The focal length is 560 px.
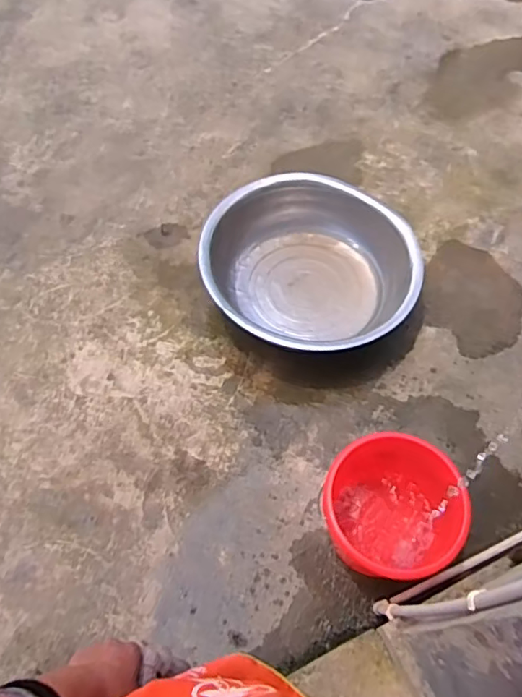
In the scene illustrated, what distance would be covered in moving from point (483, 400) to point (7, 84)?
2.039 meters

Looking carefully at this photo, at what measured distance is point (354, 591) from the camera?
51.31 inches

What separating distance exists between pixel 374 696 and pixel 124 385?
97.3cm

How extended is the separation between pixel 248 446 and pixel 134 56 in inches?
67.97

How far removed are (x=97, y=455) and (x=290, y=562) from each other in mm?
573

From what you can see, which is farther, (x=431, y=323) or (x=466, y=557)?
(x=431, y=323)

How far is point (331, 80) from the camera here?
7.193ft

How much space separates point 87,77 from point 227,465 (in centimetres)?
168.7

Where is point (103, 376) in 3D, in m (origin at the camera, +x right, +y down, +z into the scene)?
(-0.442, 0.079, 1.567)

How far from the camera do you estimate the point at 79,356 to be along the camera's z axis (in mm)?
1603

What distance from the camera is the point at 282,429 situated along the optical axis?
1521 mm

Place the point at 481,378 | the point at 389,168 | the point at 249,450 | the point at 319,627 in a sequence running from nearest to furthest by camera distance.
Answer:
the point at 319,627
the point at 249,450
the point at 481,378
the point at 389,168

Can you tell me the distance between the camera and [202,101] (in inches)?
85.97

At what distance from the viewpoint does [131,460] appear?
1460 mm

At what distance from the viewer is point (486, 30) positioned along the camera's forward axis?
93.27 inches

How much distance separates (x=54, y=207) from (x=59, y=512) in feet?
3.402

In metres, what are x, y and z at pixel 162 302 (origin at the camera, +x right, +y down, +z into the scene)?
(-0.300, -0.139, 1.712)

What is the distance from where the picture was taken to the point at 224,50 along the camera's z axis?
2.276 m

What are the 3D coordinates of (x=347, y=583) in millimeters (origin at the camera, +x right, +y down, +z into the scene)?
(208, 563, 1313)

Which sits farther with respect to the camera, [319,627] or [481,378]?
[481,378]

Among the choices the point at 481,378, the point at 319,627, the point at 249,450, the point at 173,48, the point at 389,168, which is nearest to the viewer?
the point at 319,627

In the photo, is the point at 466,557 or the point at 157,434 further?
the point at 157,434

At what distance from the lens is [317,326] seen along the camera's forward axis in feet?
5.537
